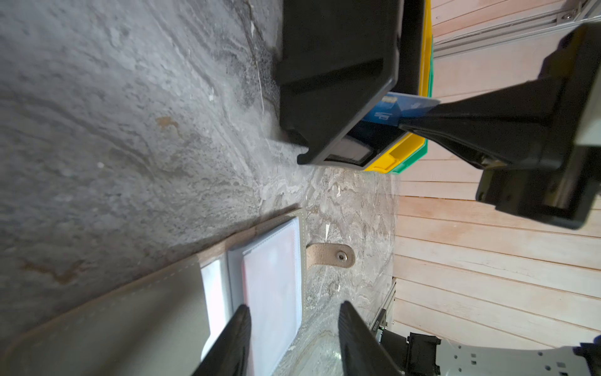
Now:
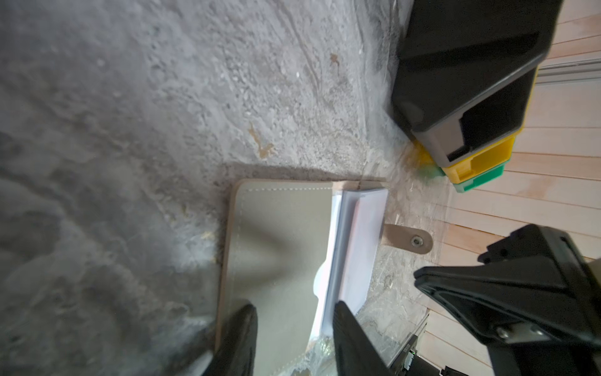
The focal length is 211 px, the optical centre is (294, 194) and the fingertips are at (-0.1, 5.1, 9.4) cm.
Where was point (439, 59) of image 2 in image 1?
[312, 83]
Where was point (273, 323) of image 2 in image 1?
out of view
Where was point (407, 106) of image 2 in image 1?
[298, 130]
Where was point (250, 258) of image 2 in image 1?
out of view
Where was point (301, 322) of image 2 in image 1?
out of view
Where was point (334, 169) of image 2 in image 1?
[210, 232]
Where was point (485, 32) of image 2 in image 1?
[342, 57]
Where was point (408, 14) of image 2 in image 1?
[279, 32]
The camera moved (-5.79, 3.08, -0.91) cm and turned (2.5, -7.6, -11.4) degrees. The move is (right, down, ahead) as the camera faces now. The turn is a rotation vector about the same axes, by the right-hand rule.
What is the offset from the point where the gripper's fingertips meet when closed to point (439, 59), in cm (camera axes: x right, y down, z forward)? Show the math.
Same point in image 1: (312, 83)
Lens distortion: small
With the camera's turn undone = (312, 83) rotated by (-2.5, 7.6, 11.4) degrees = (361, 100)
Shift in x = 361 - 439 = -78 px
Pixels from centre = 361 - 294 = 67 px
Depth = (focal length · move right - pixels from centre · move ahead) / shift = (211 · (-5.79) - 67 · (-0.91)) / (-78) = (-1221.69 - (-60.97)) / (-78) = -1160.72 / (-78) = 14.9 cm
Right of the camera ≈ 10.3 cm
Down from the camera ≈ -8.9 cm
From the fingertips = (right, down, depth) - fingertips = (10.3, -8.9, 14.9) - (-0.1, 5.1, 9.4) = (10.4, -14.0, 5.5) cm
Is that point where the fingertips would close? no
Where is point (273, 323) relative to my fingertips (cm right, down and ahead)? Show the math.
Same point in image 1: out of view, so can't triangulate
Depth by eye ≈ 10.6 cm
Right of the camera ≈ -1.0 cm
Down from the camera ≈ 6.1 cm
From the fingertips = (right, down, depth) - fingertips = (-1.0, 6.1, 10.6) - (-0.1, 5.1, 9.4) = (-0.9, 1.0, 1.2) cm
Is that point where the fingertips would close? maybe
